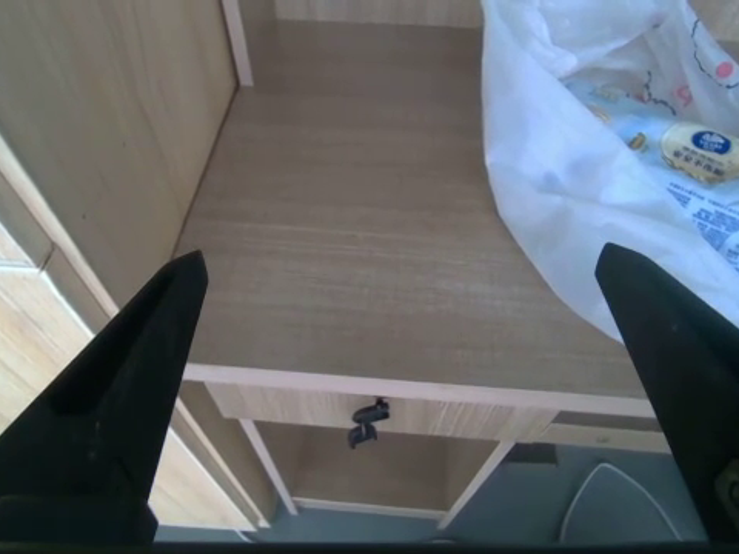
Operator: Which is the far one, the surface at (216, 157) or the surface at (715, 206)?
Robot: That's the surface at (216, 157).
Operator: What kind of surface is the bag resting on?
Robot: a wooden shelf
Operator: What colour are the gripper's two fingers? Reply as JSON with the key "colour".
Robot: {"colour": "black"}
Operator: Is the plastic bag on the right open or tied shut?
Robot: open
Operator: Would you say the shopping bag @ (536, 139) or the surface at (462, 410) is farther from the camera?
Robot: I think the surface at (462, 410).
